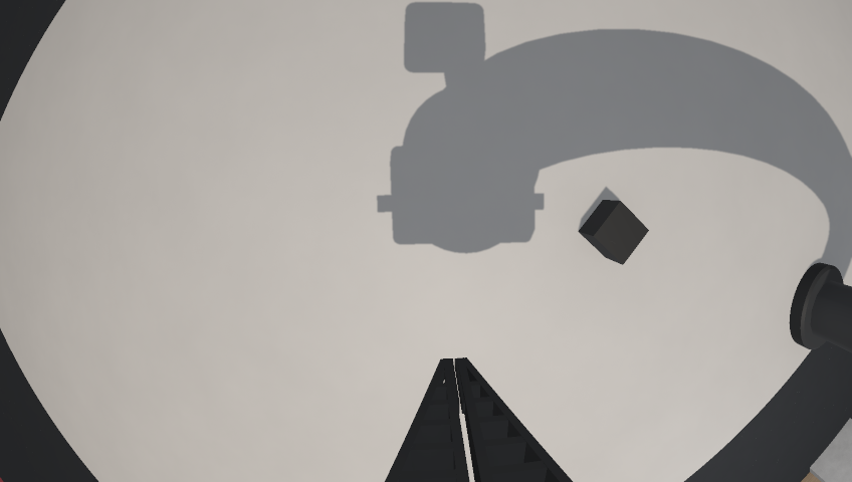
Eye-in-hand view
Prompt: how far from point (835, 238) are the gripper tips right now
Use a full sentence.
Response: The gap from the gripper tips to point (835, 238) is around 442 millimetres.

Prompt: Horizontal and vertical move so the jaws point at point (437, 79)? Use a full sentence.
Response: The in-plane displacement between the gripper axis and point (437, 79) amounts to 3 millimetres left and 143 millimetres up.

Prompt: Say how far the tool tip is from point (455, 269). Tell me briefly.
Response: Distance from the fingertips to point (455, 269): 116 millimetres.

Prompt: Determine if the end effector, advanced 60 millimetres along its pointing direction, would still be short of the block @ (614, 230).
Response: Yes.

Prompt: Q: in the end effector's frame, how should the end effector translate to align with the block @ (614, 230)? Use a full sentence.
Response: The in-plane displacement between the gripper axis and the block @ (614, 230) amounts to 110 millimetres right and 44 millimetres up.

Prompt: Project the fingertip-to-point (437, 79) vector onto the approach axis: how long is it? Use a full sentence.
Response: Moving straight along its axis, the tool tip reaches the level of point (437, 79) after 122 millimetres.

